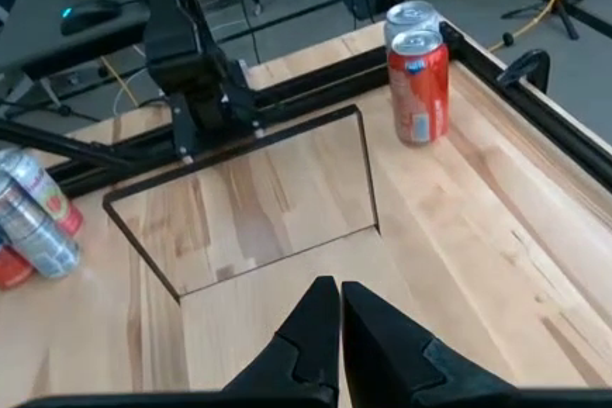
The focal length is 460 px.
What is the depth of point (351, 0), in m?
2.746
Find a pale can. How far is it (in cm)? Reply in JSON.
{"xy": [10, 161], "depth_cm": 52.2}
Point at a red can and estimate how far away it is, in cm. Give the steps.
Location: (417, 58)
Edge pixels: (418, 30), (418, 144)
Size in pixels = 144 - 30 = 114 px
True size ~ 12.9 cm
Depth = focal length * true size / size in pixels = 460 * 12.9 / 114 = 52.1 cm
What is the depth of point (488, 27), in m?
2.316
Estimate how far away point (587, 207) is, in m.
0.449
